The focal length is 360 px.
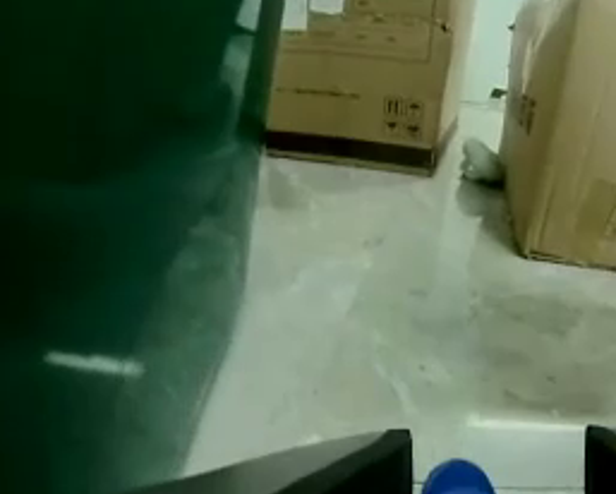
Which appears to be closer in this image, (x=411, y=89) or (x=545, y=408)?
(x=545, y=408)

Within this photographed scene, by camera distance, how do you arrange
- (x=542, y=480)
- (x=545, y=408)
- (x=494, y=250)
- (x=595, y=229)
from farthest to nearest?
(x=494, y=250) → (x=595, y=229) → (x=545, y=408) → (x=542, y=480)

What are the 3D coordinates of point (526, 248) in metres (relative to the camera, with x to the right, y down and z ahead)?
(0.338, 0.002, 0.504)

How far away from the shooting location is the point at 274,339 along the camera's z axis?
1.438 feet

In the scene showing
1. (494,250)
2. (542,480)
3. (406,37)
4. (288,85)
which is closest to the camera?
(542,480)

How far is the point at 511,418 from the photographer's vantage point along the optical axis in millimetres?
286

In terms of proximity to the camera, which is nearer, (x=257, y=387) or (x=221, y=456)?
(x=221, y=456)

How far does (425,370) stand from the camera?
0.362m

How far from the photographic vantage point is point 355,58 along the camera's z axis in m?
0.827

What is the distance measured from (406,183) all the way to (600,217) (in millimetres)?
479

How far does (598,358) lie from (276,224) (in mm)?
562

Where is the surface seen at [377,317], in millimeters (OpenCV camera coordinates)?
(81, 87, 445)

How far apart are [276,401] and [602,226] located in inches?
19.90

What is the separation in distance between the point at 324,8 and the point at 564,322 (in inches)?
33.06

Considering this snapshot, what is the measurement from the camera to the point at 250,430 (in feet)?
1.115

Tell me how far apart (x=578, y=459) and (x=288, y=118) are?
3.164 feet

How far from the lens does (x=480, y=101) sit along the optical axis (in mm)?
2293

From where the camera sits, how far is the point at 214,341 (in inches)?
15.24

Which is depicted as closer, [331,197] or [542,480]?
[542,480]

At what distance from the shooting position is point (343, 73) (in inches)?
33.80

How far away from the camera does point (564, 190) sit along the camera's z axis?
0.427 meters

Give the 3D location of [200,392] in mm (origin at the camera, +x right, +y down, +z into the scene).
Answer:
(-107, 131, 356)

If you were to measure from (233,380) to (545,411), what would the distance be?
1.050 ft
